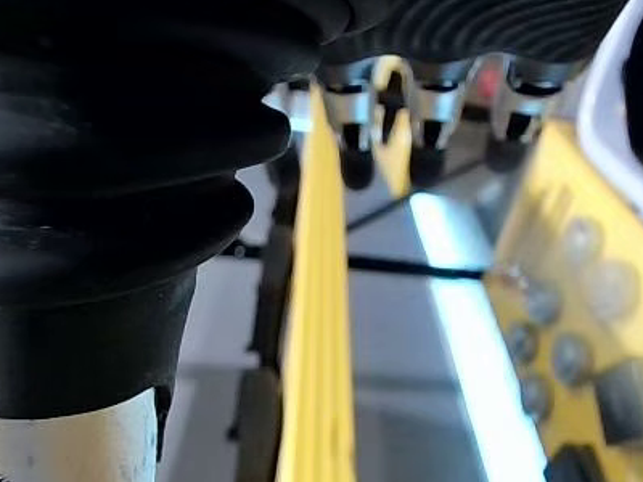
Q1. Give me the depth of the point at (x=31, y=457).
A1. The camera sees the point at (x=31, y=457) at a depth of 7.1 cm.

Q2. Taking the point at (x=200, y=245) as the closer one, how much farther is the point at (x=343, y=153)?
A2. The additional distance from the camera to the point at (x=343, y=153), beyond the point at (x=200, y=245), is 8.5 cm.

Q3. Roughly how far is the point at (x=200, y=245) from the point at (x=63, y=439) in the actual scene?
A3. The distance from the point at (x=200, y=245) to the point at (x=63, y=439) is 3.4 cm.

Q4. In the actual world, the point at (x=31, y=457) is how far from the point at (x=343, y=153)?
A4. Straight-line distance, the point at (x=31, y=457) to the point at (x=343, y=153): 10.9 cm.

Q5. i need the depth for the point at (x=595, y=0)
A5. As far as I can tell, the point at (x=595, y=0) is 7.3 cm from the camera.

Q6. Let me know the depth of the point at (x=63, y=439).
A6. Relative to the camera, the point at (x=63, y=439) sits at a depth of 7.1 cm.

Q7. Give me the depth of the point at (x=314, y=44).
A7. The point at (x=314, y=44) appears at a camera distance of 6.1 cm.

